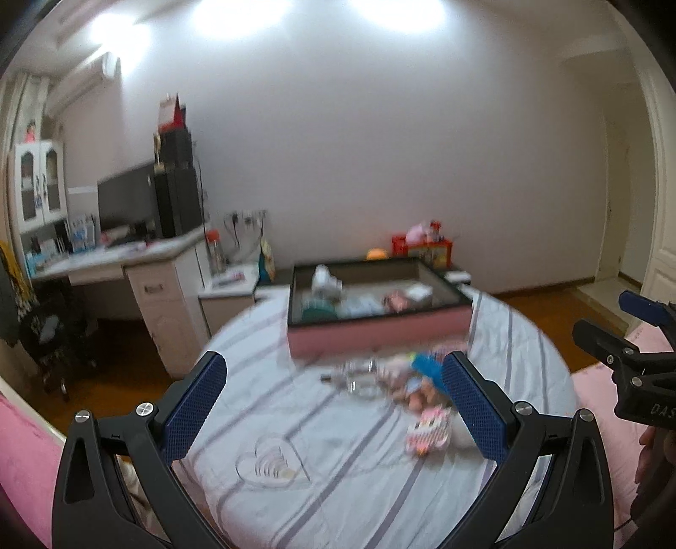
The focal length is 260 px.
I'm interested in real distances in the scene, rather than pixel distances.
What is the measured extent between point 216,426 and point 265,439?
0.196ft

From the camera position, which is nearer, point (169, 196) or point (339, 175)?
point (169, 196)

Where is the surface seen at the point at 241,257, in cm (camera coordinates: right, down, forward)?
(-54.2, -12.3, 151.9)

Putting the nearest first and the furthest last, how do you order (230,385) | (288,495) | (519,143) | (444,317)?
(288,495), (230,385), (444,317), (519,143)

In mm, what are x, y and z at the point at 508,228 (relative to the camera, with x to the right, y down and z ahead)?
(1331, -371, 1609)

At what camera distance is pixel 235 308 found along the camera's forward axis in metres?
1.235

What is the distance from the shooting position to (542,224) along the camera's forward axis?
161.7cm

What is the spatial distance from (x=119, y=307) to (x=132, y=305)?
16.2cm

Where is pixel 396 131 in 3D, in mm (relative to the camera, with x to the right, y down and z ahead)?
(386, -867, 1331)

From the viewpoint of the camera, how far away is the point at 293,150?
1338 millimetres

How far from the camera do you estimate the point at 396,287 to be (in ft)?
1.755

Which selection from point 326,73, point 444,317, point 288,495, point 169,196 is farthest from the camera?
point 326,73

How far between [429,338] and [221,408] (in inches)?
11.89

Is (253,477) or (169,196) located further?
(169,196)

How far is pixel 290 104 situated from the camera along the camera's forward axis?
1.231 metres

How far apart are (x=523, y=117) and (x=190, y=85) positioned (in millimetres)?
2344

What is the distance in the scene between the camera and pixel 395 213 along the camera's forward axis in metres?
1.519

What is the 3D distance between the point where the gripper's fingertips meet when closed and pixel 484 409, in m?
0.082

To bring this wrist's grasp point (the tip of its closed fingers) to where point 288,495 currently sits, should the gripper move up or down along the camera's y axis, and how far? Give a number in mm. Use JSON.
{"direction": "down", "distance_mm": 151}

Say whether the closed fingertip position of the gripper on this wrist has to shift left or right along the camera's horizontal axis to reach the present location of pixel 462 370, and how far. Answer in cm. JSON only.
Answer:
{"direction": "right", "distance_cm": 5.1}

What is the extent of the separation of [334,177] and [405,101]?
0.665 m

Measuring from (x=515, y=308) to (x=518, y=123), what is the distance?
1440 millimetres

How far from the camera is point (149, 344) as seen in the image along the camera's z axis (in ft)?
4.863

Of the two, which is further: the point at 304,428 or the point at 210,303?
the point at 210,303

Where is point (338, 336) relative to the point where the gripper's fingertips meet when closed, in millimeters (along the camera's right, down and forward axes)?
(10, 44, 215)

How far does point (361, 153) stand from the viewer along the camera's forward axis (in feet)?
4.501

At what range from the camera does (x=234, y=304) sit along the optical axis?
1225 mm
